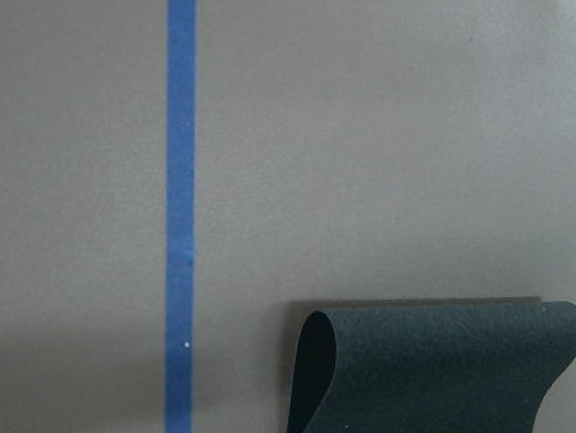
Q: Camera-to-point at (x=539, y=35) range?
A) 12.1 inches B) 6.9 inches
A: A) 12.1 inches
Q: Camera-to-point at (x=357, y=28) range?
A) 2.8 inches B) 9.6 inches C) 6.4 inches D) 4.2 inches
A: B) 9.6 inches
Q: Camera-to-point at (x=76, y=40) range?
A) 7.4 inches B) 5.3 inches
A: A) 7.4 inches
